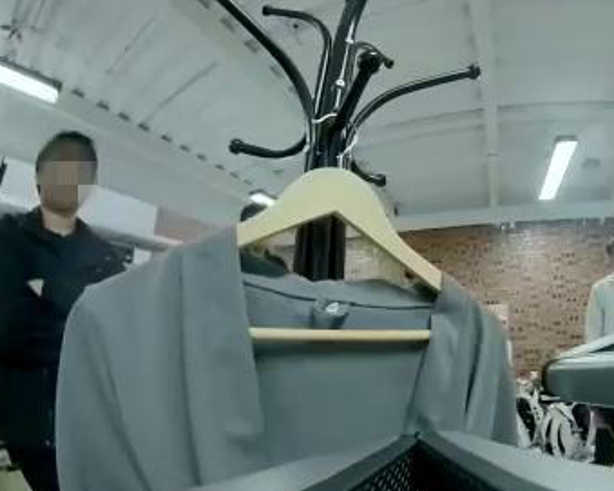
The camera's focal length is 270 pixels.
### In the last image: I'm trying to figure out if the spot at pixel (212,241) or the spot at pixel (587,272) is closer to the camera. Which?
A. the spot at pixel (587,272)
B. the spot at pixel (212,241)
B

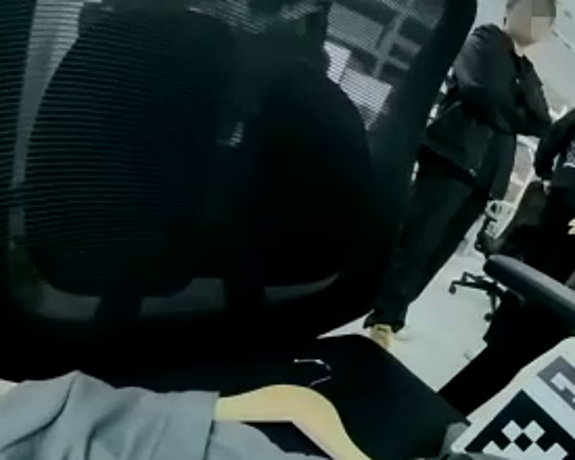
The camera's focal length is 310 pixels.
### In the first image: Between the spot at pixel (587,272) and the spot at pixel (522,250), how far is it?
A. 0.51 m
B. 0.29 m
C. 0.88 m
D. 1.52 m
C

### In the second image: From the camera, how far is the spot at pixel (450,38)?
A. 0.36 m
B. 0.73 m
A

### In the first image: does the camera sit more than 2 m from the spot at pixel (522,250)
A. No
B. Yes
B

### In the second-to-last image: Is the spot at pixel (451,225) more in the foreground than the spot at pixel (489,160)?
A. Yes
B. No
B

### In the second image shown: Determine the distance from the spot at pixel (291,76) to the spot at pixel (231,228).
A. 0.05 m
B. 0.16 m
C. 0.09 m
B

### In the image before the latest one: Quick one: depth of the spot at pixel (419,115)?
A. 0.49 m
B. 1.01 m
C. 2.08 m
C

